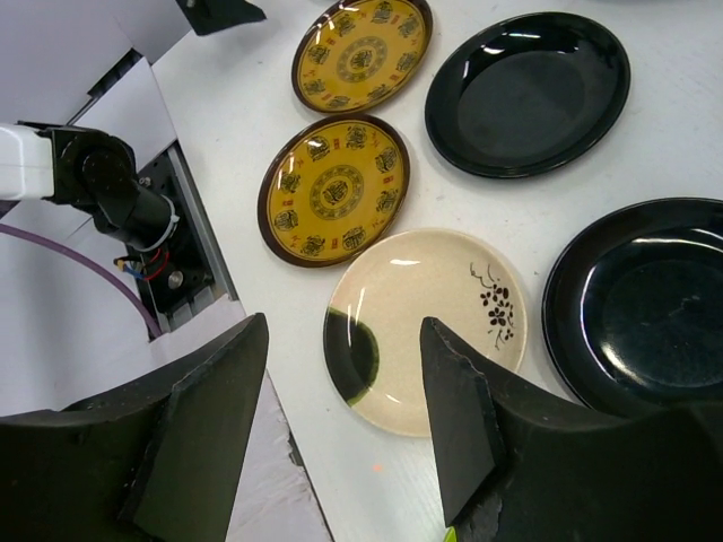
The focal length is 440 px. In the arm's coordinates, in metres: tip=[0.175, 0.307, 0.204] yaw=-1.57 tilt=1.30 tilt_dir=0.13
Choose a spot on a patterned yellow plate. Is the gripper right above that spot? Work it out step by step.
Patterned yellow plate: pixel (363, 50)
Spot straight below the gripper: (462, 393)
Offset right in the picture ~ -0.070 m
Offset up in the picture ~ 0.339 m
Picture right, in the arm's axes = (cos(yaw), sin(yaw)) = (cos(-1.57), sin(-1.57)) = (0.001, -1.000)
Picture up, in the arm's axes = (-sin(yaw), cos(yaw)) = (1.000, 0.001)
Move = offset right * picture right + offset up * picture up = -0.070 * (0.001, -1.000) + 0.339 * (1.000, 0.001) = (0.339, 0.070) m
New position = tip + move = (0.175, 0.307) + (0.339, 0.070) = (0.514, 0.377) m
Distance to move = sqrt(0.339**2 + 0.070**2) = 0.346 m
Lined up (within 0.02 m)? 0.346 >= 0.02, so no
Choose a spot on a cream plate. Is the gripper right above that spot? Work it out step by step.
Cream plate: pixel (420, 273)
Spot straight below the gripper: (462, 393)
Offset right in the picture ~ -0.025 m
Offset up in the picture ~ 0.093 m
Picture right, in the arm's axes = (cos(yaw), sin(yaw)) = (cos(-1.57), sin(-1.57)) = (0.001, -1.000)
Picture up, in the arm's axes = (-sin(yaw), cos(yaw)) = (1.000, 0.001)
Move = offset right * picture right + offset up * picture up = -0.025 * (0.001, -1.000) + 0.093 * (1.000, 0.001) = (0.093, 0.025) m
New position = tip + move = (0.175, 0.307) + (0.093, 0.025) = (0.268, 0.332) m
Distance to move = sqrt(0.093**2 + 0.025**2) = 0.096 m
Lined up (within 0.02 m)? 0.096 >= 0.02, so no
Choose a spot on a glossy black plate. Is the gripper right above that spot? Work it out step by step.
Glossy black plate: pixel (531, 93)
Spot straight below the gripper: (462, 393)
Offset right in the picture ~ 0.076 m
Offset up in the picture ~ 0.228 m
Picture right, in the arm's axes = (cos(yaw), sin(yaw)) = (cos(-1.57), sin(-1.57)) = (0.001, -1.000)
Picture up, in the arm's axes = (-sin(yaw), cos(yaw)) = (1.000, 0.001)
Move = offset right * picture right + offset up * picture up = 0.076 * (0.001, -1.000) + 0.228 * (1.000, 0.001) = (0.228, -0.076) m
New position = tip + move = (0.175, 0.307) + (0.228, -0.076) = (0.403, 0.231) m
Distance to move = sqrt(0.228**2 + (-0.076)**2) = 0.240 m
Lined up (within 0.02 m)? 0.240 >= 0.02, so no
